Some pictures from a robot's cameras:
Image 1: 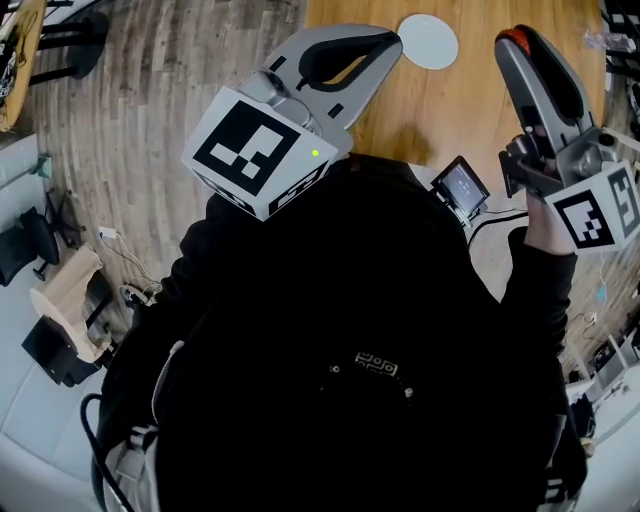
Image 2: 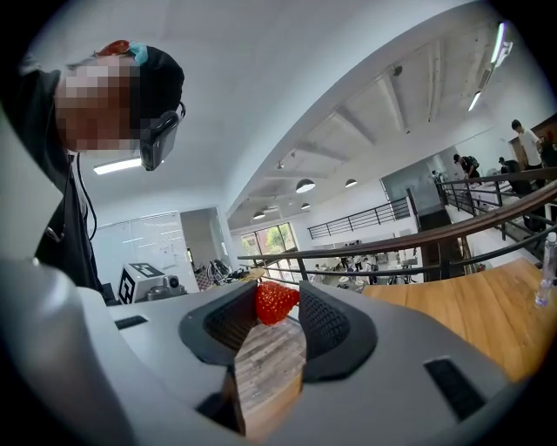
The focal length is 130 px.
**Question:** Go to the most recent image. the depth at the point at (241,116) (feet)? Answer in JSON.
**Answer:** {"answer_ft": 6.2}

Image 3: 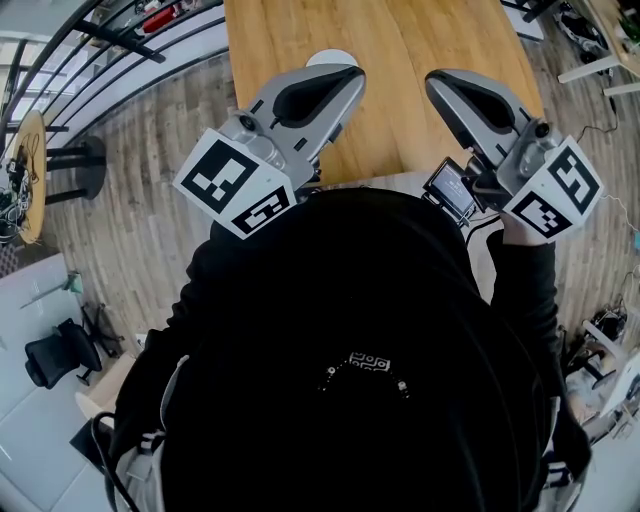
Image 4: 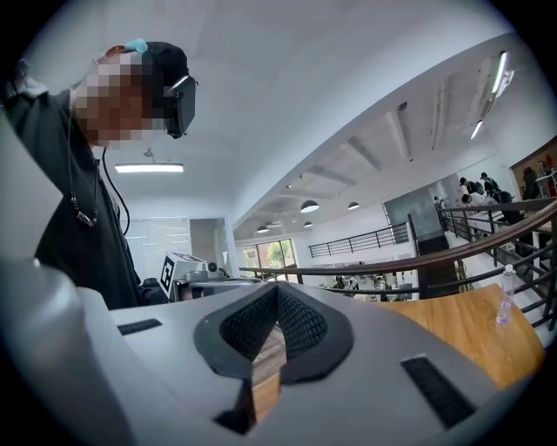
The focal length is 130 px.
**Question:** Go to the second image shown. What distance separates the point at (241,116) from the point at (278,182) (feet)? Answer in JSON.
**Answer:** {"answer_ft": 12.7}

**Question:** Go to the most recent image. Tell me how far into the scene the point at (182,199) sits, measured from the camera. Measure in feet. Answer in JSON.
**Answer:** {"answer_ft": 9.4}

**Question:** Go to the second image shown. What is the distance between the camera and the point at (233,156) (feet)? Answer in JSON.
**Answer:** {"answer_ft": 7.7}

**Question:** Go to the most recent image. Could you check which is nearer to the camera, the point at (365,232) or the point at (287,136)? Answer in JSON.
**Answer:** {"answer": "point at (287,136)"}

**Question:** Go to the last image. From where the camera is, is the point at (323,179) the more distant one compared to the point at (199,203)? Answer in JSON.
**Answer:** {"answer": true}

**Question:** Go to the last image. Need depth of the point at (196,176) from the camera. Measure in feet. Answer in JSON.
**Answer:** {"answer_ft": 10.2}

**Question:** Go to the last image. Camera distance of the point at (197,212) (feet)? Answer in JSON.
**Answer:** {"answer_ft": 9.8}

